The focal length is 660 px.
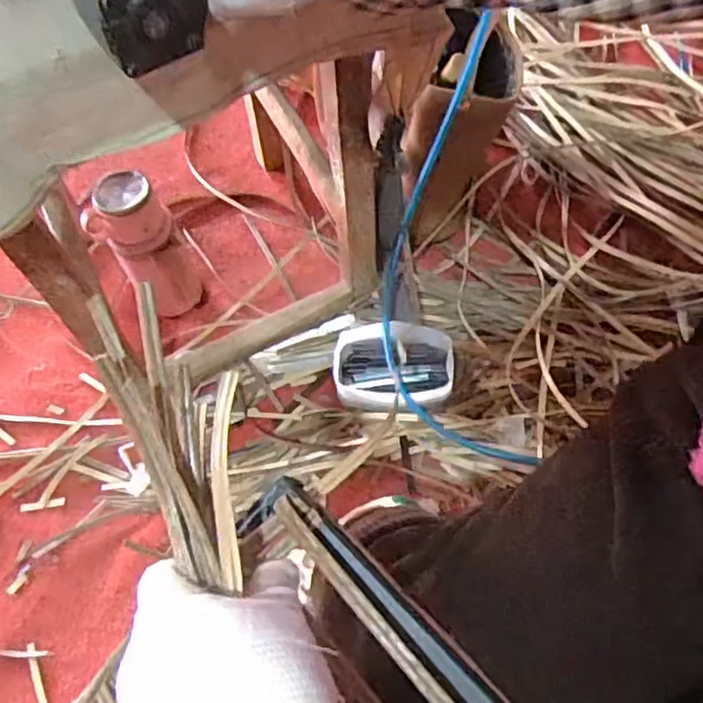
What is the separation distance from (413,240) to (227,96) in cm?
47.2

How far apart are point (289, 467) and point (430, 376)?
0.668 ft

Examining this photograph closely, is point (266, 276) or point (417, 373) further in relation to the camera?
point (266, 276)

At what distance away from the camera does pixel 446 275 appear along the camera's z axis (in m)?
0.89

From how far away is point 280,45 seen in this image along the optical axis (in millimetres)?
473

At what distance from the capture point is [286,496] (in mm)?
319

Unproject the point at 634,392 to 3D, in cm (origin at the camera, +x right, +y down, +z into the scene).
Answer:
(16.6, 2.4, 38.8)

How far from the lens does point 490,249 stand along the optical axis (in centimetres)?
91.9

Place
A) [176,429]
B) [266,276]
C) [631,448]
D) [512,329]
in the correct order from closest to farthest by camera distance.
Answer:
[176,429]
[631,448]
[512,329]
[266,276]

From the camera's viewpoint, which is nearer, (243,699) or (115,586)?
(243,699)

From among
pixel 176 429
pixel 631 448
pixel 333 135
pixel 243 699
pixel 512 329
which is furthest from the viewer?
pixel 512 329

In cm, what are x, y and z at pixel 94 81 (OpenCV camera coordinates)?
(-16.9, -17.8, 43.7)

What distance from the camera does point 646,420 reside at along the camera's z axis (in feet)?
1.21

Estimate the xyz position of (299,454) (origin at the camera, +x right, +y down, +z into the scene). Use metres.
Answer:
(-0.061, 0.122, 0.783)

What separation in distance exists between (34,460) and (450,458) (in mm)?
506

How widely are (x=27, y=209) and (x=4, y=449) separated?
1.492ft

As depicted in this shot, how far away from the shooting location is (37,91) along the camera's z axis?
0.43 metres

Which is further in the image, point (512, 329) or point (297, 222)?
point (297, 222)

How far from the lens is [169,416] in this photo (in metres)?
0.29

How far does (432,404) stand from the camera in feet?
2.60

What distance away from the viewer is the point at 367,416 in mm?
803

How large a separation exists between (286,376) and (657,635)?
59.0 cm

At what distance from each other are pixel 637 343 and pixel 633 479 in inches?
20.77
